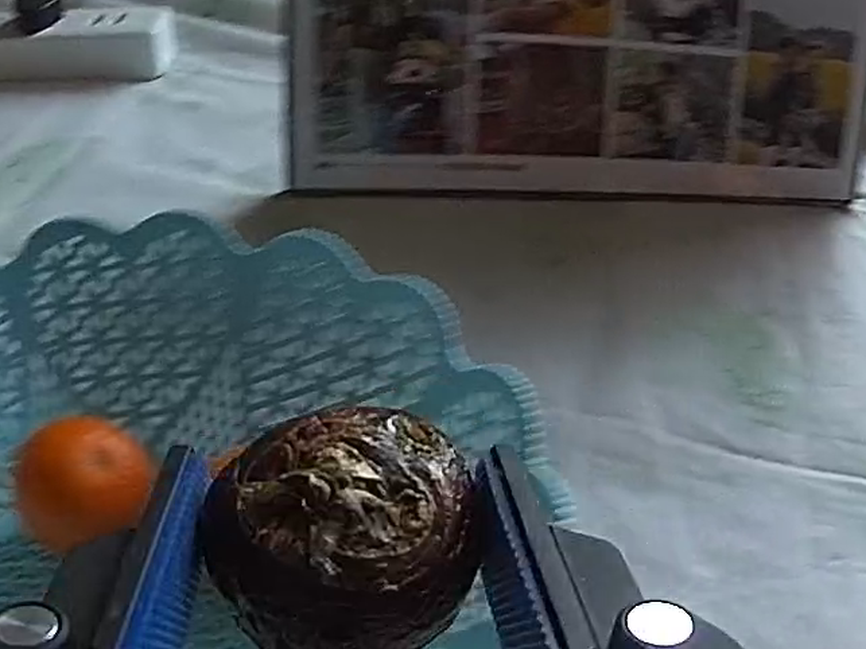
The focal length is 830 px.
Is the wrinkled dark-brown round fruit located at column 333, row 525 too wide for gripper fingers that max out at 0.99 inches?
Yes
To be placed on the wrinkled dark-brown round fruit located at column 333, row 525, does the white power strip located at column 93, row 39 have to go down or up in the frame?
Down
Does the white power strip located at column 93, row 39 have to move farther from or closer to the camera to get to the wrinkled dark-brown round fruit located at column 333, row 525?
Closer
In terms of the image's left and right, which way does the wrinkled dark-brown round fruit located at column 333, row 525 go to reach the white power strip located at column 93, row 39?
Left
